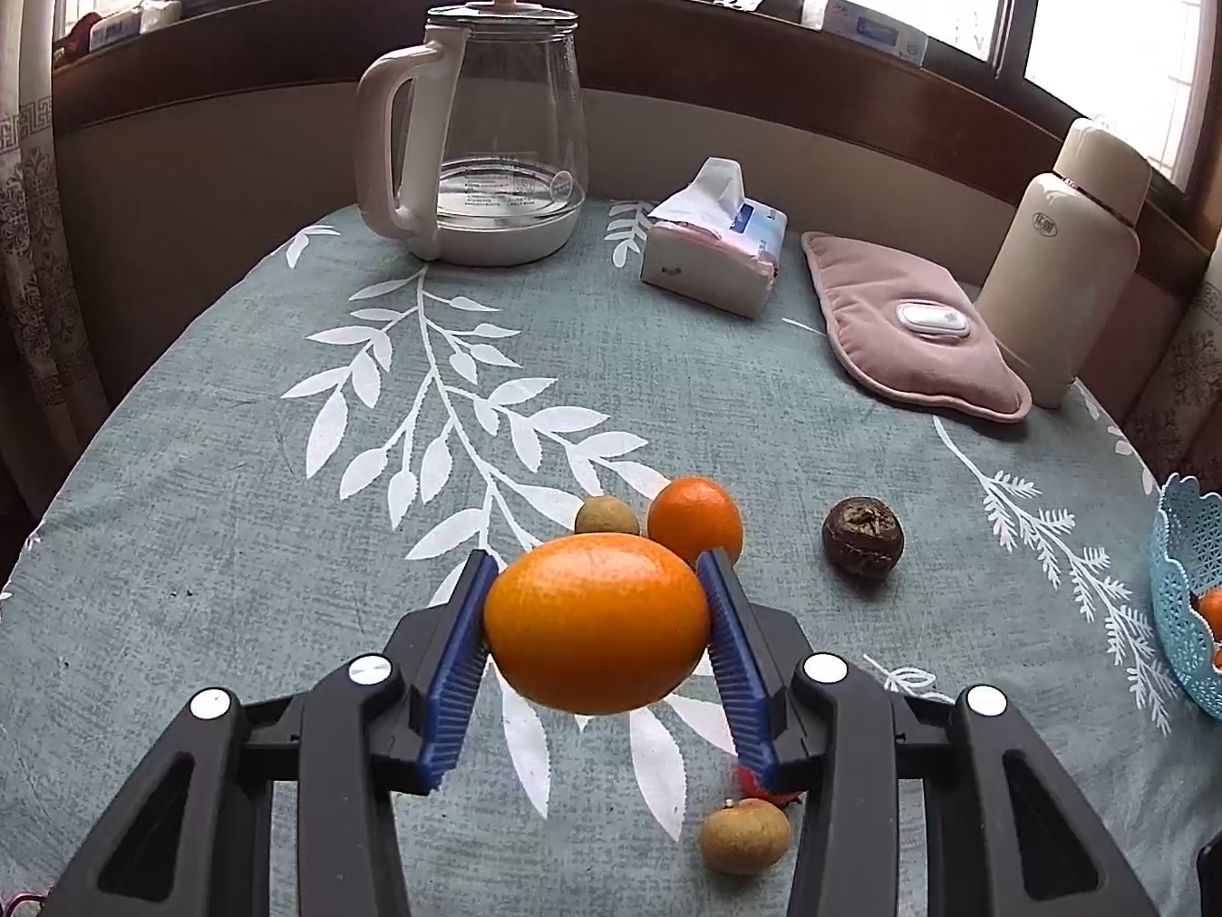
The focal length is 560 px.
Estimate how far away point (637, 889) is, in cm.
12.3
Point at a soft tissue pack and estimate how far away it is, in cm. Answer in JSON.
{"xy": [716, 244], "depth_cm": 36.1}
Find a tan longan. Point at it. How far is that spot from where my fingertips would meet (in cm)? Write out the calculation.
Where the fingertips would meet: at (596, 566), depth ≈ 13.1 cm
Tan longan: at (606, 518), depth ≈ 21.0 cm
Ahead = object depth − fingertip depth = 21.0 − 13.1 = 7.9 cm
Right of the fingertips ≈ 0.4 cm
Down from the fingertips ≈ 0.2 cm
Total distance = √(ahead² + right² + down²) = √(7.9² + 0.4² + 0.2²) = 7.9 cm
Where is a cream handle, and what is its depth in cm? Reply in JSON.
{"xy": [431, 147], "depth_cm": 33.1}
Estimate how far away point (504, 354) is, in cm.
30.5
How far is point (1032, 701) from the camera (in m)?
0.174
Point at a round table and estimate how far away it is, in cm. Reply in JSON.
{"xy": [258, 512], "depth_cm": 20.2}
